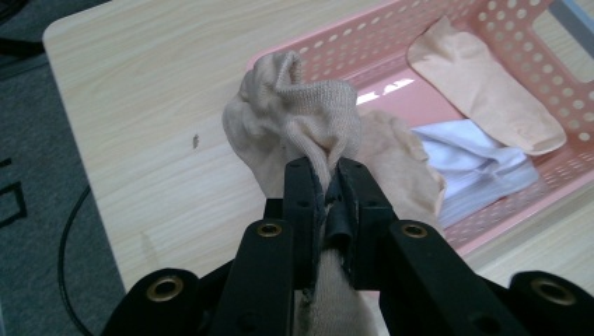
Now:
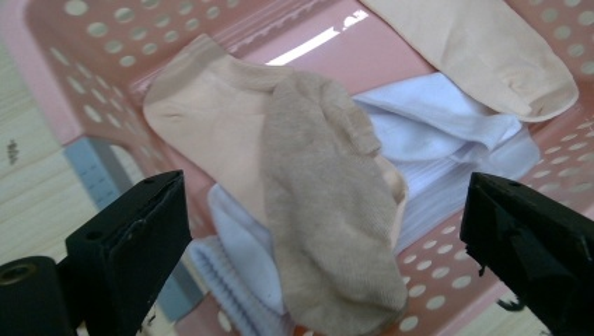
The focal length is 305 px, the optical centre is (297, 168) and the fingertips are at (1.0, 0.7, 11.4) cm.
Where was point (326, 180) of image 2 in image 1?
[396, 170]
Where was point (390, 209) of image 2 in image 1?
[436, 189]
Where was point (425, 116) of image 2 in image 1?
[458, 142]
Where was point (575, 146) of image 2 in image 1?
[563, 173]
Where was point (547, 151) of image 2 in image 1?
[544, 175]
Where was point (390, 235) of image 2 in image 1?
[434, 205]
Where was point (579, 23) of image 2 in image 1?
[563, 94]
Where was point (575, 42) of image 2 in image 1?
[562, 107]
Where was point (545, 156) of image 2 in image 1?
[543, 177]
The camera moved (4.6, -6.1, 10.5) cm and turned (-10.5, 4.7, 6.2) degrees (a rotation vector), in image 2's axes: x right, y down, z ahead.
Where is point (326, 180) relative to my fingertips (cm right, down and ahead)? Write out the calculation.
Same point in image 1: (396, 170)
Lens distortion: small
With the camera's turn undone = (396, 170) rotated by (10.5, -4.7, -6.2) degrees = (367, 105)
Shift in y = 105 - 180 = -75 px
Pixels from centre = 105 - 168 = -63 px
Depth = (focal length × move down - pixels from centre × move ahead) / shift = (305 × (-6.1) - (-63) × 10.5) / (-75) = (-1860.5 - (-661.5)) / (-75) = -1199 / (-75) = 16.0 cm
Right of the camera = (x - centre x) × depth / focal length = (326 - 297) × 16.0 / 305 = 1.5 cm
Down from the camera = (y - centre y) × depth / focal length = (180 - 168) × 16.0 / 305 = 0.6 cm
From the fingertips = (right, down, depth) - fingertips = (1.5, 0.6, 16.0) - (1.0, 0.7, 11.4) = (0.5, -0.1, 4.6) cm
Is that point where the fingertips would close? no
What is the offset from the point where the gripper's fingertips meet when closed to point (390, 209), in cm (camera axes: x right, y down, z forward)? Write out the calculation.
Same point in image 1: (436, 189)
Lens distortion: small
With the camera's turn undone = (436, 189) rotated by (10.5, -4.7, -6.2) degrees = (406, 120)
Shift in y = 120 - 209 = -89 px
Pixels from centre = 120 - 168 = -48 px
Depth = (focal length × move down - pixels from centre × move ahead) / shift = (305 × (-6.1) - (-48) × 10.5) / (-89) = (-1860.5 - (-504)) / (-89) = -1356.5 / (-89) = 15.2 cm
Right of the camera = (x - centre x) × depth / focal length = (390 - 297) × 15.2 / 305 = 4.6 cm
Down from the camera = (y - centre y) × depth / focal length = (209 - 168) × 15.2 / 305 = 2.0 cm
From the fingertips = (right, down, depth) - fingertips = (4.6, 2.0, 15.2) - (1.0, 0.7, 11.4) = (3.6, 1.3, 3.8) cm
Is that point where the fingertips would close? no
